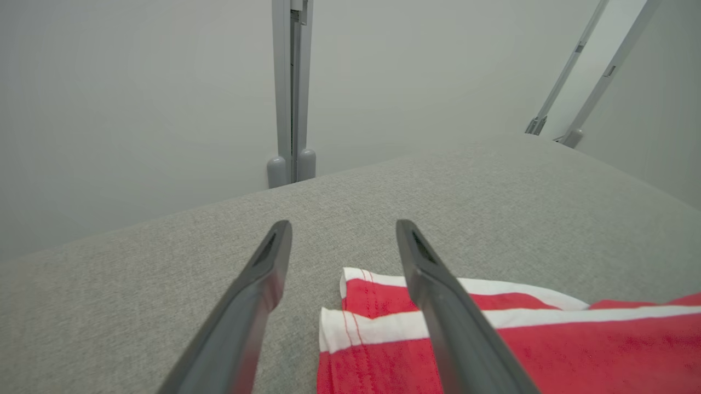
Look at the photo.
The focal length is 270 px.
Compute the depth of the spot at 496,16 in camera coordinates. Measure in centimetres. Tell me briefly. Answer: Depth: 62.4 centimeters.
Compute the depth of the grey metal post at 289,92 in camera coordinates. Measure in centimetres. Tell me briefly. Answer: Depth: 48.3 centimeters.
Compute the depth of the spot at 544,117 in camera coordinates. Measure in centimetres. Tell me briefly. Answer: Depth: 100.7 centimeters.
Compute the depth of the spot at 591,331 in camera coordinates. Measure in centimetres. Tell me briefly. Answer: Depth: 13.8 centimeters.
